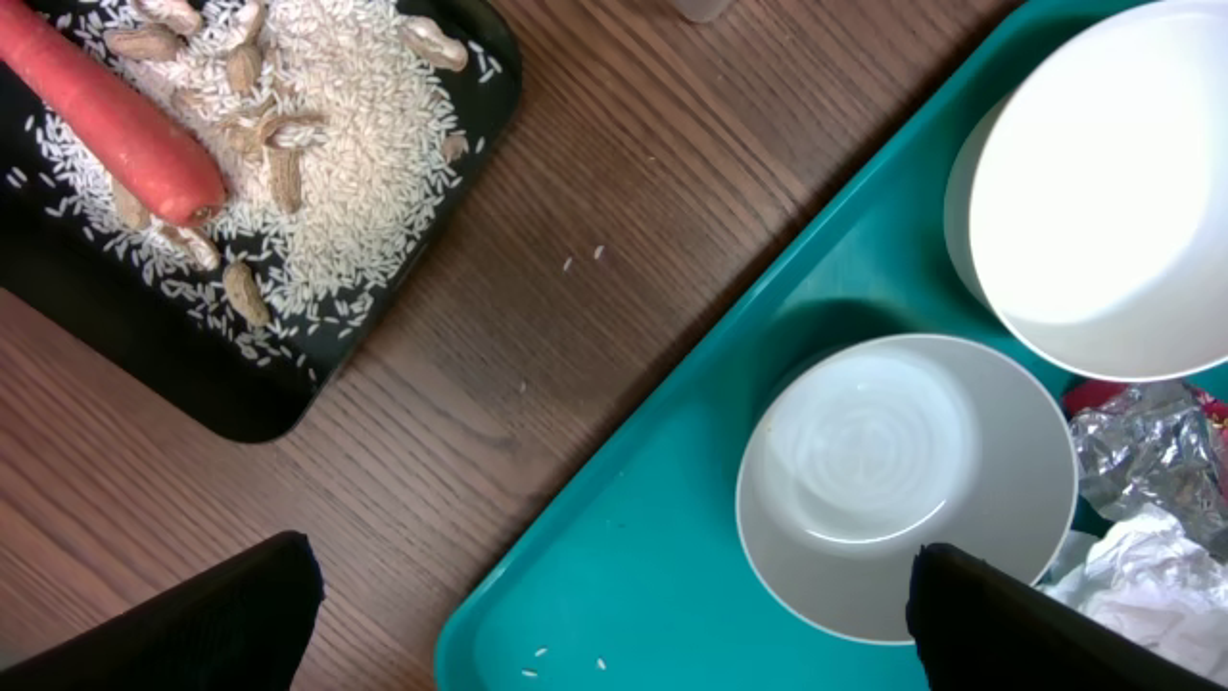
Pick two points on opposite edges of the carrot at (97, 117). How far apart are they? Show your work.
Actual size: about 2.5 cm
Edge pixels: (80, 136), (127, 86)
Size in pixels = sqrt((127 - 80)^2 + (136 - 86)^2) = 69 px
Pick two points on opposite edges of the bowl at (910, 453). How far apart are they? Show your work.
Actual size: about 12.1 cm
Edge pixels: (749, 558), (1058, 406)
Size in pixels = sqrt((1058 - 749)^2 + (558 - 406)^2) = 344 px
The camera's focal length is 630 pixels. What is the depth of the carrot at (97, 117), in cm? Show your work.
Depth = focal length * actual size / size in pixels = 630 * 2.5 / 69 = 22.8 cm
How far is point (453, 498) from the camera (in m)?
0.285
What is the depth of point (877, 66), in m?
0.236
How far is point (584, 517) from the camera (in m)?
0.280
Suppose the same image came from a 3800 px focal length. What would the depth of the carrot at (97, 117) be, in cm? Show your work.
Depth = focal length * actual size / size in pixels = 3800 * 2.5 / 69 = 137.7 cm
